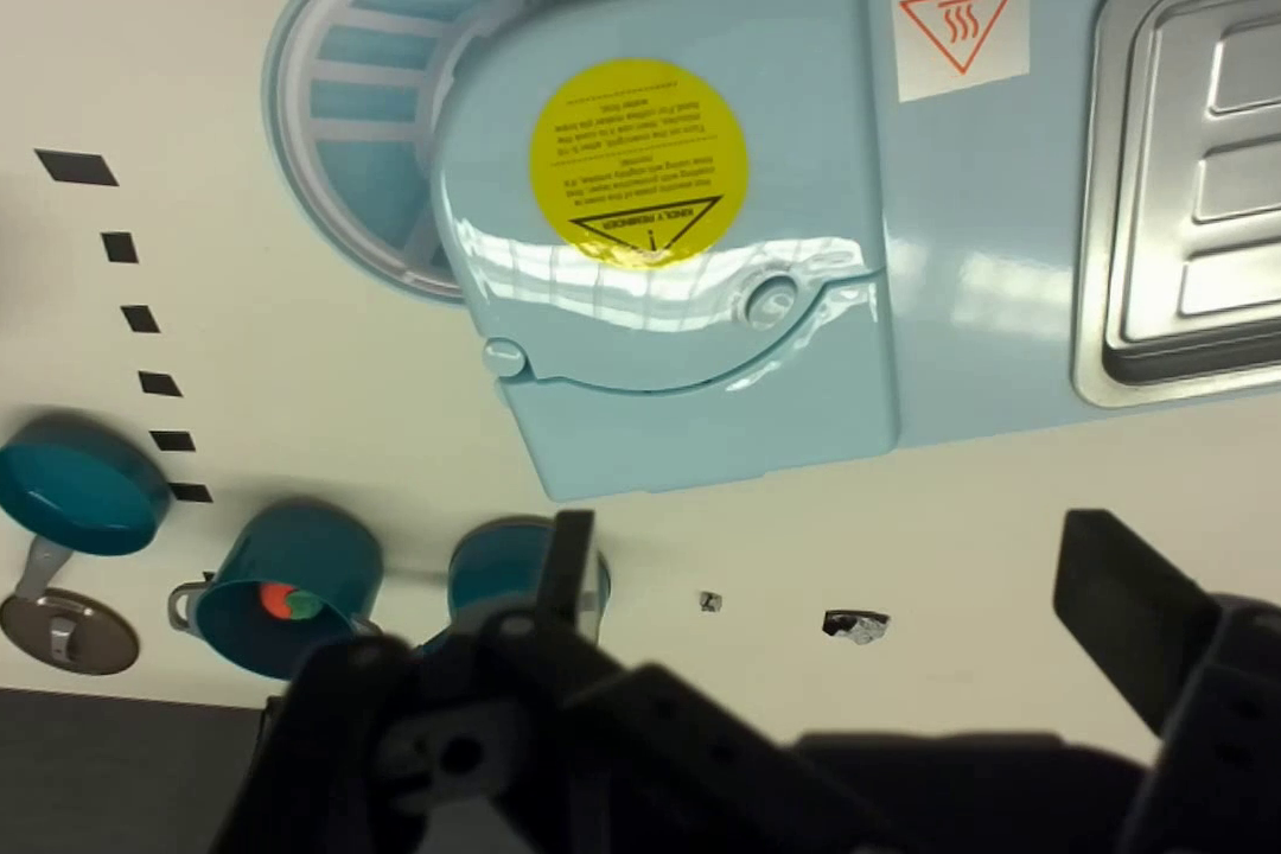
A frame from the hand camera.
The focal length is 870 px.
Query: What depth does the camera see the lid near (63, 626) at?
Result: 71.9 centimeters
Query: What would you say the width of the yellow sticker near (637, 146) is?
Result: 6.4 centimeters
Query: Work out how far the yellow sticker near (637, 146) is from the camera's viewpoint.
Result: 25.2 centimeters
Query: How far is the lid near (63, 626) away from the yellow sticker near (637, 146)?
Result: 71.5 centimeters
